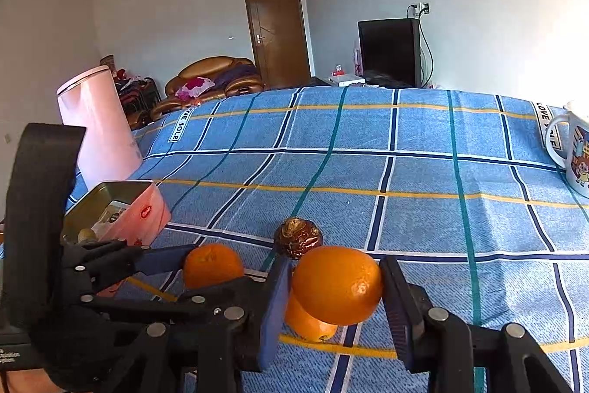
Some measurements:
Query: Which way would you flick the small orange at (336, 283), left or right from the camera's view, to shrink its gap to the tall pink jug?
Result: Left.
Query: Turn this picture upside down. Is the small orange at (336, 283) then on the left or right of the tall pink jug?
Result: Left.
Query: If the robot must leave behind whichever item appears nearer the top of the photo, which of the tall pink jug or the small orange at (336, 283) does it take?
Result: The small orange.
Query: Which is nearer to bumping into the top border of the picture: the tall pink jug or the small orange at (336, 283)?
Result: The tall pink jug.
Query: Suppose a leash fixed at the camera lets a toy go as far as the small orange at (336, 283) at most. Could the toy get to the tall pink jug?
Result: No.
